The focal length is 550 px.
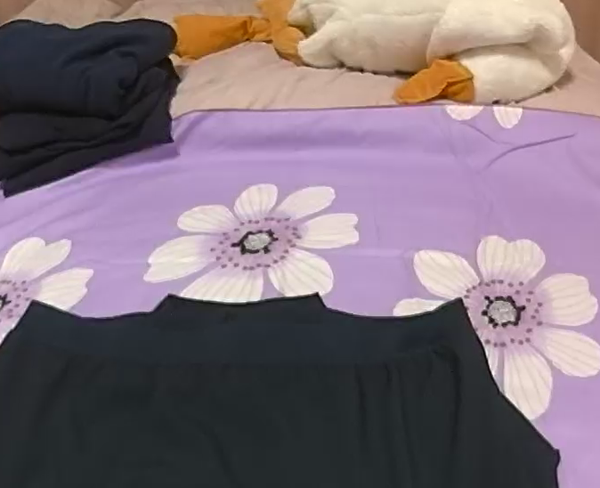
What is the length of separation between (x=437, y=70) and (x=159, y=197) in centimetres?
46.0

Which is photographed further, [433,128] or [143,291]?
[433,128]

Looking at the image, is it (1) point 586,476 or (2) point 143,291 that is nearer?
(1) point 586,476

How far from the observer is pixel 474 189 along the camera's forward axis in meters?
0.713

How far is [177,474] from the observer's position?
0.384 metres

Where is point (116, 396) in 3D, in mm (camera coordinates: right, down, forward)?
(-158, 131, 443)

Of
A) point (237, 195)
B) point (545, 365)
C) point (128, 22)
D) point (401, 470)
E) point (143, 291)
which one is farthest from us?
point (128, 22)

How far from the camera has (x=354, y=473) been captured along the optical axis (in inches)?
14.90

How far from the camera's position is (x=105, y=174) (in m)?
0.780

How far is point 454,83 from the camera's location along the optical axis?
80.2 centimetres

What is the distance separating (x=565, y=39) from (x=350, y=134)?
1.312 ft

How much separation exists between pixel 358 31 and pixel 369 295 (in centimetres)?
48.1

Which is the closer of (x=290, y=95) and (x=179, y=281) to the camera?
(x=179, y=281)

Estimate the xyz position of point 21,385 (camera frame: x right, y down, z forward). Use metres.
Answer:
(-0.255, 0.125, 0.448)

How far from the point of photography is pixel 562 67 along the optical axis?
2.683ft

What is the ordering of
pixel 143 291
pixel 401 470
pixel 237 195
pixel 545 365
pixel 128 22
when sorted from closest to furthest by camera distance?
pixel 401 470, pixel 545 365, pixel 143 291, pixel 237 195, pixel 128 22

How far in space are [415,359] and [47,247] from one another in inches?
18.82

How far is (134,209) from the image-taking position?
709 mm

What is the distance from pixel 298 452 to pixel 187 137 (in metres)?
0.535

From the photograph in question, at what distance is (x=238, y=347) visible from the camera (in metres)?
0.479

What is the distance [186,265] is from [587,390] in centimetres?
44.4

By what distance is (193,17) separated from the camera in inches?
40.80

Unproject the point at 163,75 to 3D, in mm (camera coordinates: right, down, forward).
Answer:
(-204, -274, 830)
